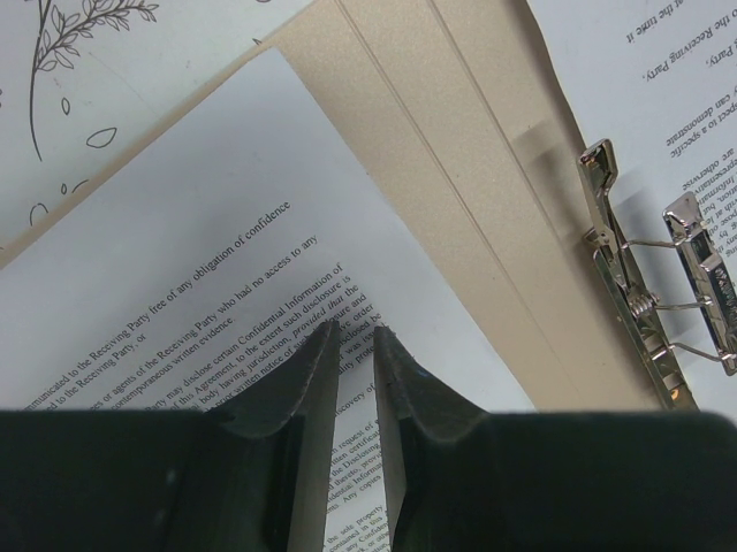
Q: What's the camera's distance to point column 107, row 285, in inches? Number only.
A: 5.5
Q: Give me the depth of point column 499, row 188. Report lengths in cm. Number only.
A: 14.4
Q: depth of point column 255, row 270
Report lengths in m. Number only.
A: 0.143
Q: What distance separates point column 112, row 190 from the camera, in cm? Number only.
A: 13.0
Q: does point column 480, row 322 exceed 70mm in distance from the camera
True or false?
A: True
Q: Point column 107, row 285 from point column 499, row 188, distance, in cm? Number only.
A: 12.6
